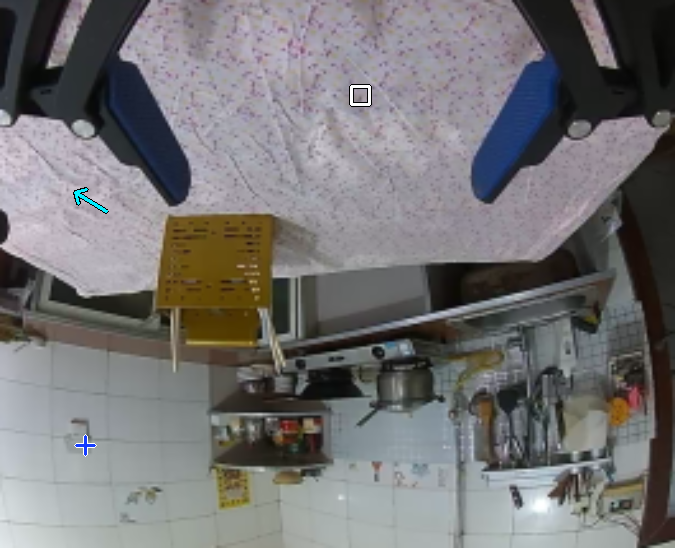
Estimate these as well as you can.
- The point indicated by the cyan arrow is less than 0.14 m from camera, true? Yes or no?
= no
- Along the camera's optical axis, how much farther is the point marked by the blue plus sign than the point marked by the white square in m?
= 0.969
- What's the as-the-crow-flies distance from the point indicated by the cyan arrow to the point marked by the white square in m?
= 0.364
